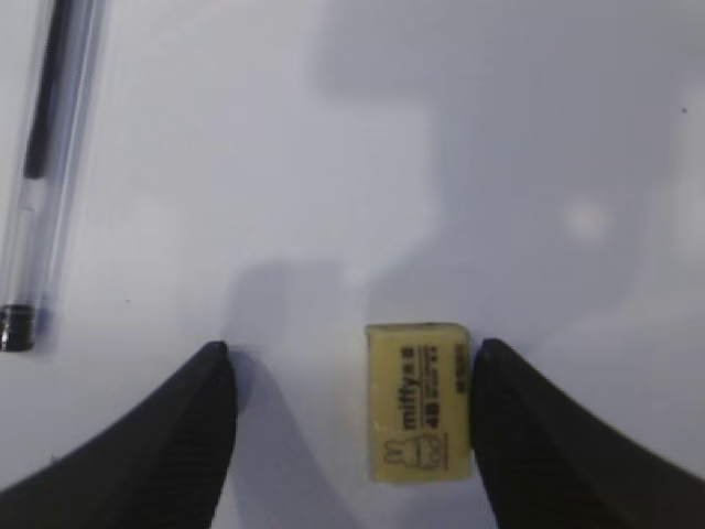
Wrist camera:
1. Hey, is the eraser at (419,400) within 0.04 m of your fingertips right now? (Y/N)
Y.
